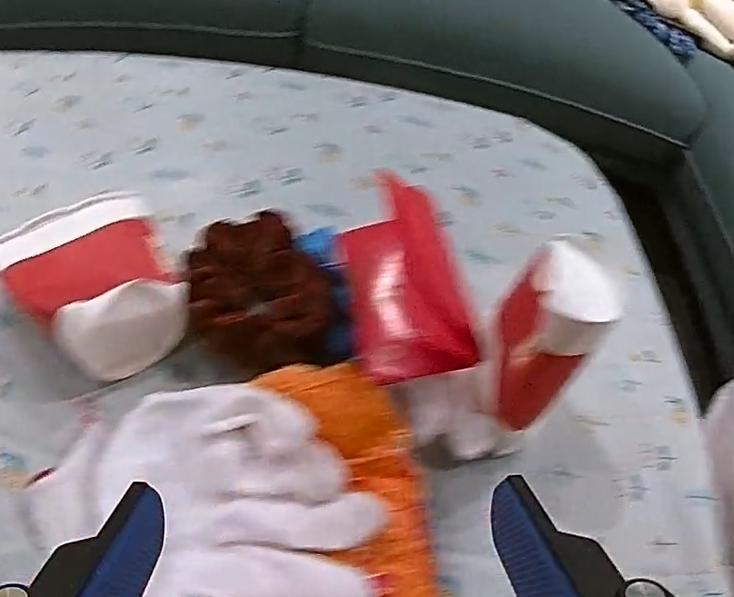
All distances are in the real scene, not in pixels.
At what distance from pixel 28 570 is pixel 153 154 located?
0.252 meters

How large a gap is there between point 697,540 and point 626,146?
2.525ft

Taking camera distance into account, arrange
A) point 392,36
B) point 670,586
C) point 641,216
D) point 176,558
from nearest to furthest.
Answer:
point 176,558 → point 670,586 → point 392,36 → point 641,216

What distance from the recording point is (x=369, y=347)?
0.236 metres

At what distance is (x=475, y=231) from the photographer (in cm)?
34.8

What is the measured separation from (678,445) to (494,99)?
643mm

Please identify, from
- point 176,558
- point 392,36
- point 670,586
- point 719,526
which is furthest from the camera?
point 392,36

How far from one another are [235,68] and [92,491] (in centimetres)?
33.2

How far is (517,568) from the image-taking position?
3.83 inches

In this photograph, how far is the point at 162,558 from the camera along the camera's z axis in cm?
17.9

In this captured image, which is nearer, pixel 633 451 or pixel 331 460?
pixel 331 460

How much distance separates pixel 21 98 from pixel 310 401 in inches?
12.73

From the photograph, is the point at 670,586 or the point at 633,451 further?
the point at 633,451

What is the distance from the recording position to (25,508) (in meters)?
0.185

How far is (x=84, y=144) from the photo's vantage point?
319 millimetres

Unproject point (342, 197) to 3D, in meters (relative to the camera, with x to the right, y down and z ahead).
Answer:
(-0.014, -0.062, 0.338)

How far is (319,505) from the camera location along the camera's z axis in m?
0.191

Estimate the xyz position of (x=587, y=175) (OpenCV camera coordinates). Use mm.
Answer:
(181, -102, 428)

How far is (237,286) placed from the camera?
0.808 ft

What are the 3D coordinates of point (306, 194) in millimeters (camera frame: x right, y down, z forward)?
(-36, -63, 332)

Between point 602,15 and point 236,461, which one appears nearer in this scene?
point 236,461

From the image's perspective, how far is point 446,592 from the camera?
0.209 m

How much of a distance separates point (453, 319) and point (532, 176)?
229 mm
